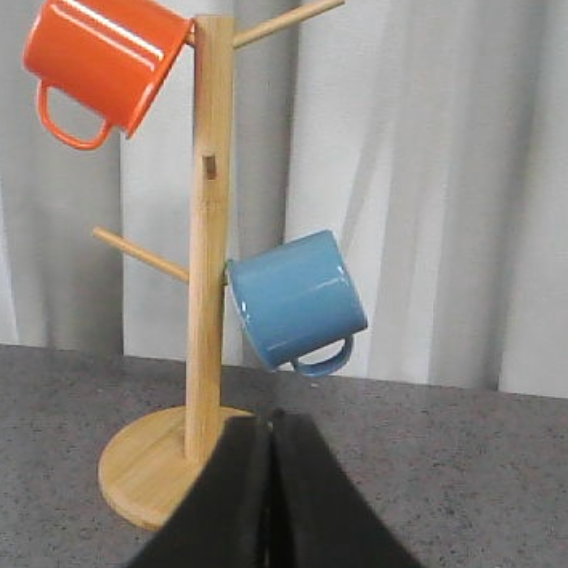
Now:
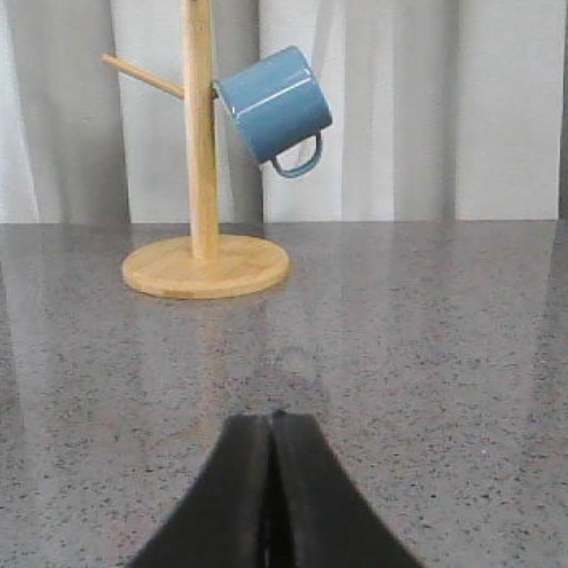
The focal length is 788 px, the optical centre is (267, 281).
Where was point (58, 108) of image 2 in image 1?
[49, 219]
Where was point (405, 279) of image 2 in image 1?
[439, 519]
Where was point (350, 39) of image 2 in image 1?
[395, 184]
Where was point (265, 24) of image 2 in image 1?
[296, 155]
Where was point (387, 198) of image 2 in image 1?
[422, 355]
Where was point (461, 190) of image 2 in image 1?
[509, 358]
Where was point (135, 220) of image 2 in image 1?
[129, 352]
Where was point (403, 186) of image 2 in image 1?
[441, 346]
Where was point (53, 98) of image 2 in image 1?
[44, 208]
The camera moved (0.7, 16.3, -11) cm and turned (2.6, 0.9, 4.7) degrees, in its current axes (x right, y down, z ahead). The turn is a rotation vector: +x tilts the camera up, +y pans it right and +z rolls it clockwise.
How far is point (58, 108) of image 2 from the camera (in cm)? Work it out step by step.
Match in image 1: (49, 219)
Lens distortion: small
Corrected for the turn = (49, 219) rotated by (-2.6, -0.9, -4.7) degrees = (33, 273)
Parallax in y = 273 - 108 = 165 px
Pixels from centre = 273 - 281 = -8 px
Depth = (focal length * move down - pixels from centre * move ahead) / parallax = (788 * 16.3 - (-8) * (-11)) / 165 = (12844.4 - 88) / 165 = 12756.4 / 165 = 77.3 cm
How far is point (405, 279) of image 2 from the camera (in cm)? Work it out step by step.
Match in image 1: (439, 519)
Lens distortion: small
Corrected for the turn = (439, 519) rotated by (-2.6, -0.9, -4.7) degrees = (449, 543)
Parallax in y = 543 - 279 = 264 px
Pixels from centre = 543 - 281 = 262 px
Depth = (focal length * move down - pixels from centre * move ahead) / parallax = (788 * 16.3 - 262 * (-11)) / 264 = (12844.4 - (-2882)) / 264 = 15726.4 / 264 = 59.6 cm
